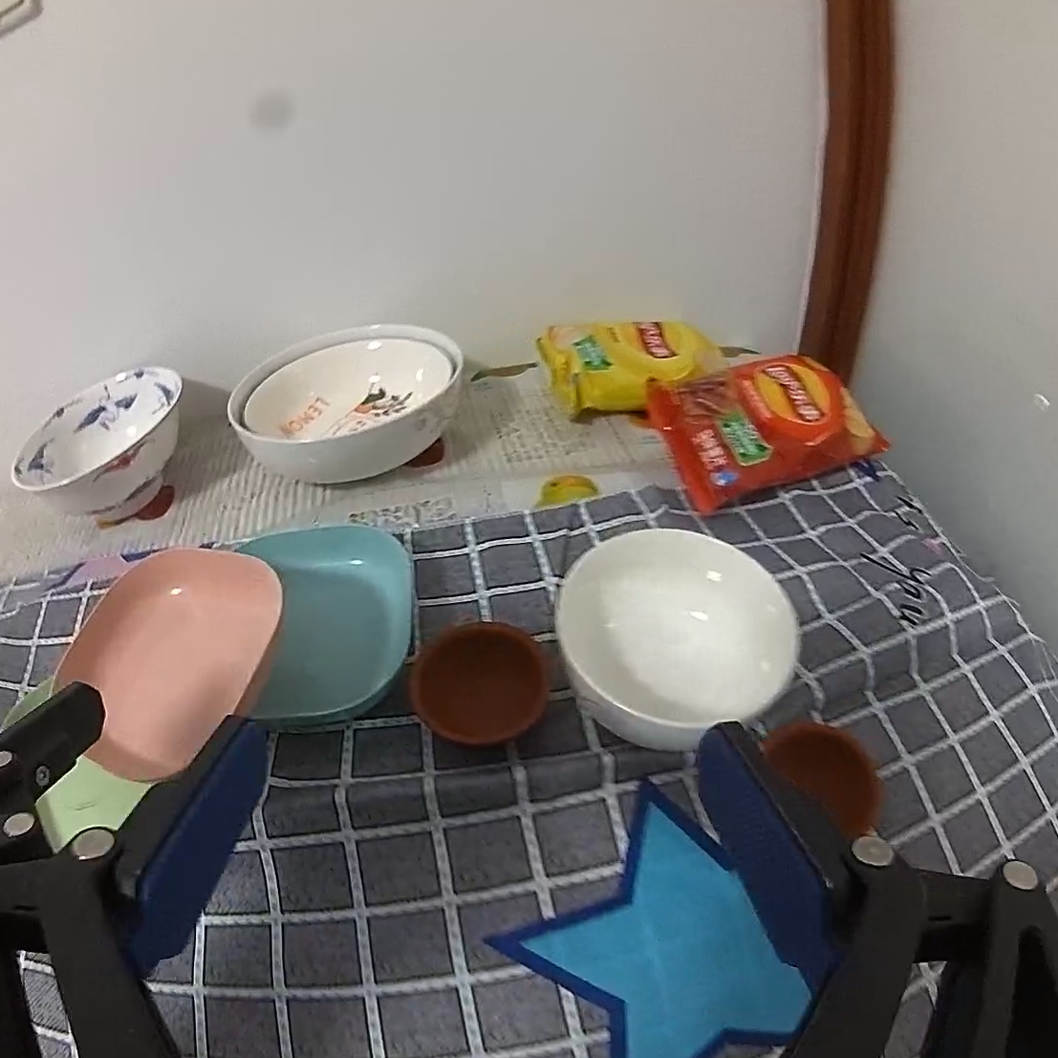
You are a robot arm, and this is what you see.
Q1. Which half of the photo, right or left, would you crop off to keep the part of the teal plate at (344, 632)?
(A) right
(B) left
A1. A

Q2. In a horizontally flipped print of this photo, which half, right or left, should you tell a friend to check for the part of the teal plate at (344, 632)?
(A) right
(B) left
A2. A

